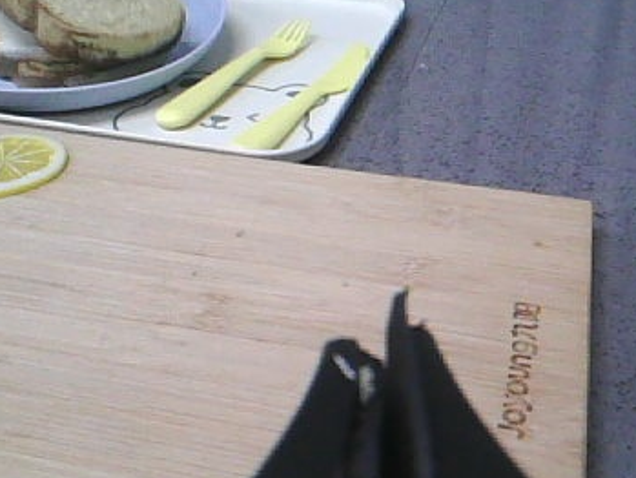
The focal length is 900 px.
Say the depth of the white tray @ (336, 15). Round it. 0.65 m
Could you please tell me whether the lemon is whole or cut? Cut into a slice
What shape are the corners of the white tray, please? Rounded
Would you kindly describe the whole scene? A light wooden board with lettering near its right edge fills much of the view, with part of a citrus slice at the left. Behind it, a white tray with an animal face drawn on it holds a yellow fork and knife, along with a bluish plate of bread. Dark gripper fingers reach in from the bottom, and the surface underneath is a speckled dark grey.
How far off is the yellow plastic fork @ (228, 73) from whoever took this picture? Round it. 0.55 m
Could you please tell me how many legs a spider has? A spider has eight legs.
